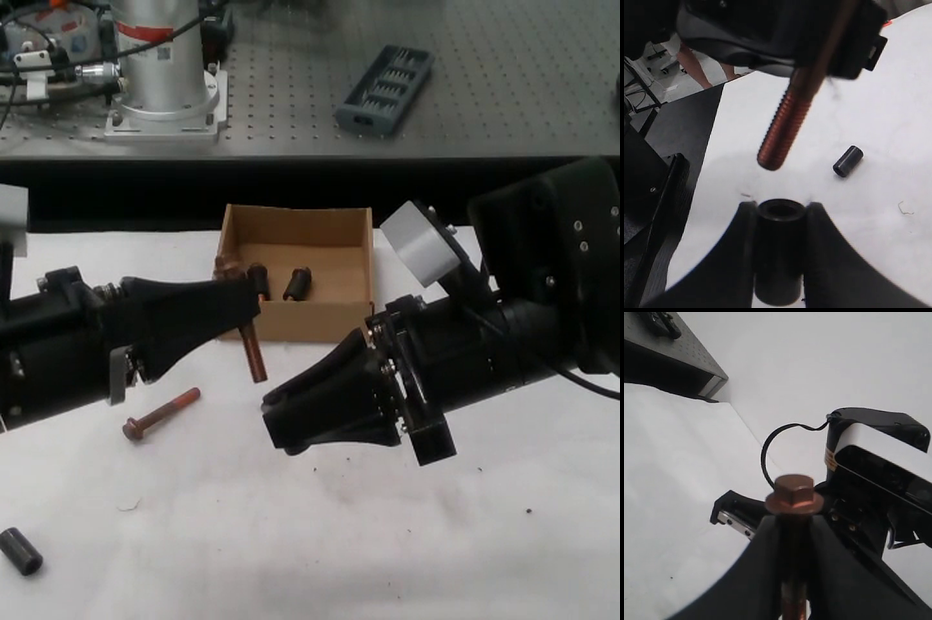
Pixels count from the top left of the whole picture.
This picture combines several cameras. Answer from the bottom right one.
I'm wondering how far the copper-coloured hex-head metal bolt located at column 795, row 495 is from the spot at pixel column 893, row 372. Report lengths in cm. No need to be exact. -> 73 cm
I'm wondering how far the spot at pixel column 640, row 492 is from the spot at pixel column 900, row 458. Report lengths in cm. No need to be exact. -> 34 cm
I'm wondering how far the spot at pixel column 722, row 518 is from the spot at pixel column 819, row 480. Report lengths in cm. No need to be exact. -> 61 cm
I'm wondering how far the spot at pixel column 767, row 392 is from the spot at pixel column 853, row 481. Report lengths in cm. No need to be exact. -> 67 cm
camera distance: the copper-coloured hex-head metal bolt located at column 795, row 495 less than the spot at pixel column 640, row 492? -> yes
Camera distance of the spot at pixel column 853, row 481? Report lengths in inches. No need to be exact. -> 9 in
